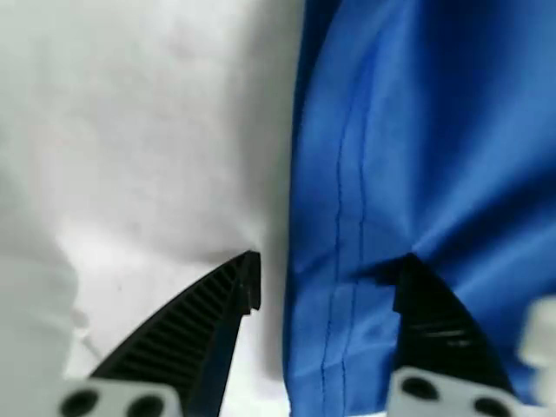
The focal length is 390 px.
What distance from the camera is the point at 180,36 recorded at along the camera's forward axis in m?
0.09

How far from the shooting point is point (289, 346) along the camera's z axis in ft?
0.43

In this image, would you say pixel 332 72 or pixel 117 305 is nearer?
pixel 332 72

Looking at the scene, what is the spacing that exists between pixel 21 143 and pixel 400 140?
0.330ft

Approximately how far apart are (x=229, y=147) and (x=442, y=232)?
6.7cm

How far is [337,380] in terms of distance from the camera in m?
0.14

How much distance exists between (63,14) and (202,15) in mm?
32

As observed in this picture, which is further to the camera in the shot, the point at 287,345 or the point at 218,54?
the point at 287,345

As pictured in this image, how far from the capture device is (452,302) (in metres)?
0.10

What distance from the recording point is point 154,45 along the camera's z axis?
0.09m

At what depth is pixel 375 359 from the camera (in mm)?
136

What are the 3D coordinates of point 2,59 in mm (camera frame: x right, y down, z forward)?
(-67, -36, 94)

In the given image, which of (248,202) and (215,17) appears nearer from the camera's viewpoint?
(215,17)

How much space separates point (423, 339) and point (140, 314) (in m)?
0.09

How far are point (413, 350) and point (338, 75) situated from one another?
66 mm

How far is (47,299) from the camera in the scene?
126 millimetres

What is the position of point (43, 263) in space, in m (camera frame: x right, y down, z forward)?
(-0.072, 0.017, 0.120)

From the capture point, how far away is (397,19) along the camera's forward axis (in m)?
0.09

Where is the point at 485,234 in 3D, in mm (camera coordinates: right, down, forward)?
(62, 8, 118)

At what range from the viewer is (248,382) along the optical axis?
5.87 inches
